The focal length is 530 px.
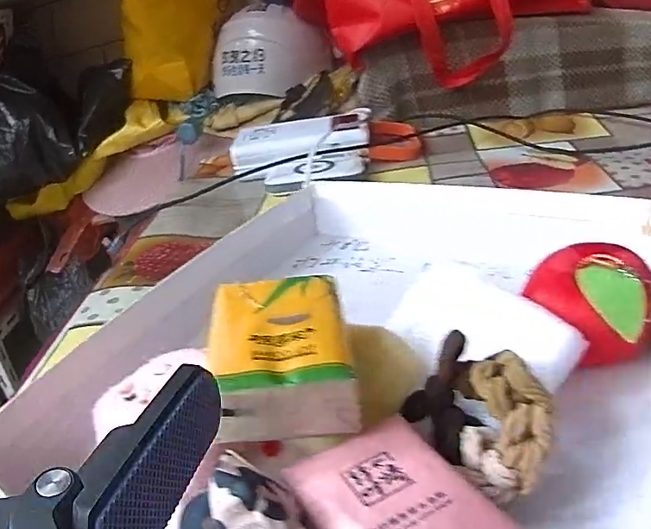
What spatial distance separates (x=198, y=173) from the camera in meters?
0.589

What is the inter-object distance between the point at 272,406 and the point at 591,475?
120 millimetres

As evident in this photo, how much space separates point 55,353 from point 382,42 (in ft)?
1.912

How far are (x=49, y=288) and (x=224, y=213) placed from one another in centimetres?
55.7

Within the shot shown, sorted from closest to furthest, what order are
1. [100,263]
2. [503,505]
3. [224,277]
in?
[503,505], [224,277], [100,263]

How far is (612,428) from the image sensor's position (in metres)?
0.187

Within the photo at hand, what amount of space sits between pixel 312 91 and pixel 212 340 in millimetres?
694

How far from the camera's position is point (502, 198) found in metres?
0.326

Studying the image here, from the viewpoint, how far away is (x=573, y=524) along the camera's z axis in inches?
6.08

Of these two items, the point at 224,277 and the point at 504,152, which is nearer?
the point at 224,277

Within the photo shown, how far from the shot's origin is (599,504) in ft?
0.519

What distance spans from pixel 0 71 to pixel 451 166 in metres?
0.862

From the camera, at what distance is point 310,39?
0.818 metres

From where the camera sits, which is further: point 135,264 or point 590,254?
point 135,264

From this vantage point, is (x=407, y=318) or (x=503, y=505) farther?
(x=407, y=318)

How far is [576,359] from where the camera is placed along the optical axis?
189 millimetres

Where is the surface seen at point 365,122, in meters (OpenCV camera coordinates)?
(0.040, -0.150, 0.549)

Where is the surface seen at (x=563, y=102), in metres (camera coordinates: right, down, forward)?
(0.339, -0.236, 0.689)

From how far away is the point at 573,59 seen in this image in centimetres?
65.9

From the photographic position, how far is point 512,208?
0.324m

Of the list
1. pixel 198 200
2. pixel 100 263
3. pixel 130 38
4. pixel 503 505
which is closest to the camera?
pixel 503 505

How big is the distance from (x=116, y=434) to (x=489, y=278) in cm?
26.0

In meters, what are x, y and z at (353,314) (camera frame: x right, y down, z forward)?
(0.016, 0.028, 0.301)
